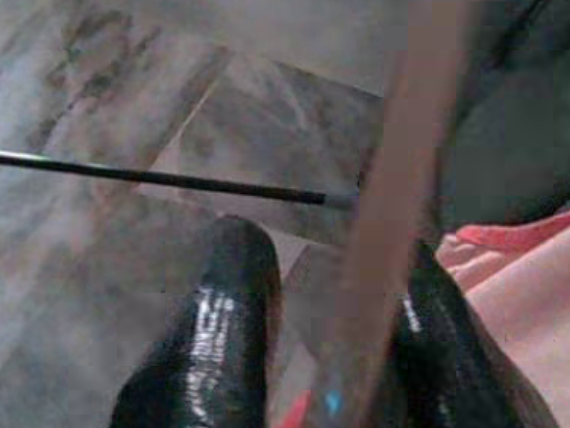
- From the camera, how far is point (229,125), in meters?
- 0.92 meters
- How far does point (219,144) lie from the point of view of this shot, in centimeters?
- 90 centimeters
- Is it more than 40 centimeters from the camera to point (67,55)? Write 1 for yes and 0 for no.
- 1
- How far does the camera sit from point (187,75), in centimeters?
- 94 centimeters
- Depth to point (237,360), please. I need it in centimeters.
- 6 centimeters
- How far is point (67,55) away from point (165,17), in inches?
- 7 inches
